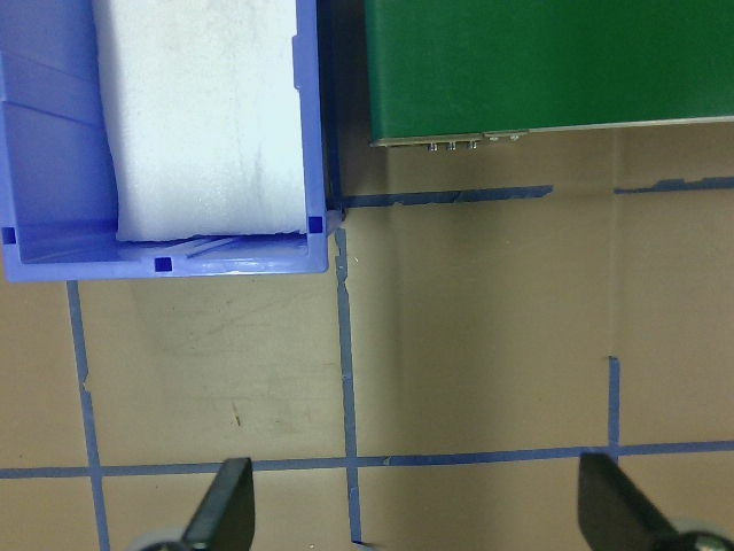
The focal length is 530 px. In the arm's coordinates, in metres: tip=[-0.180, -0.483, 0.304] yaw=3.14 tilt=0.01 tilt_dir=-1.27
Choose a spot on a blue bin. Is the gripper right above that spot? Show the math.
Blue bin: at (57, 175)
Where the gripper would land: (388, 307)
Offset right in the picture ≈ -0.228 m
Offset up in the picture ≈ 0.112 m
Picture right, in the arm's axes = (cos(yaw), sin(yaw)) = (cos(3.14), sin(3.14)) = (-1.000, 0.002)
Picture up, in the arm's axes = (-sin(yaw), cos(yaw)) = (-0.002, -1.000)
Move = offset right · picture right + offset up · picture up = -0.228 · (-1.000, 0.002) + 0.112 · (-0.002, -1.000) = (0.228, -0.112) m
Goal = tip + move = (-0.180, -0.483) + (0.228, -0.112) = (0.048, -0.595) m
Length of the move = √(0.228² + (-0.112)²) = 0.254 m
Lined up (within 0.02 m)? 0.254 ≥ 0.02, so no
